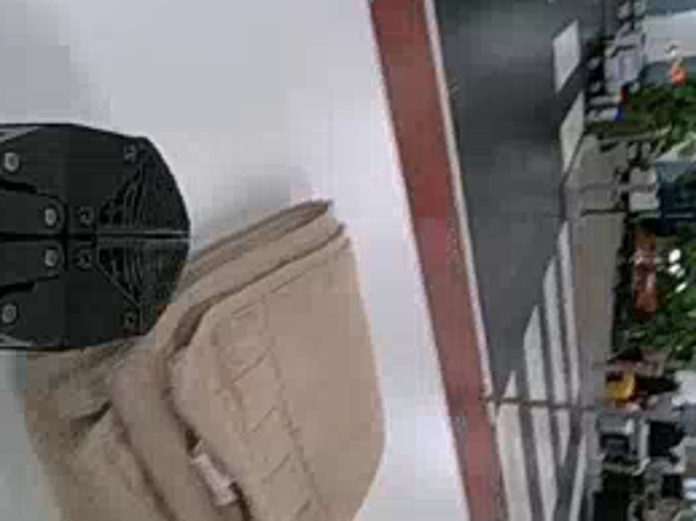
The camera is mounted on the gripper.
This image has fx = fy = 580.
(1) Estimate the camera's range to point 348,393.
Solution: approx. 0.358 m
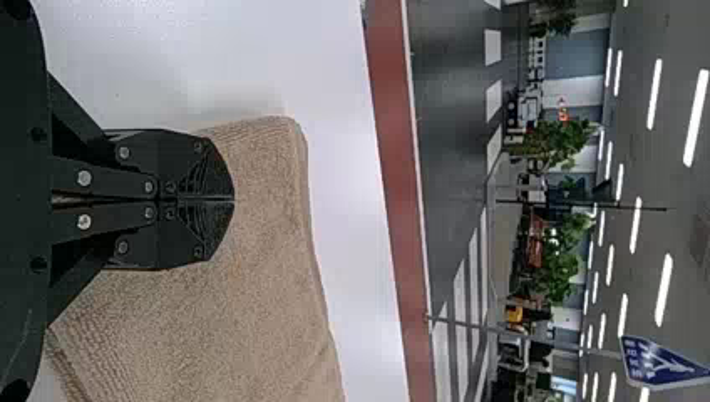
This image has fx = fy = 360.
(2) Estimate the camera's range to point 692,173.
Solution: approx. 4.723 m
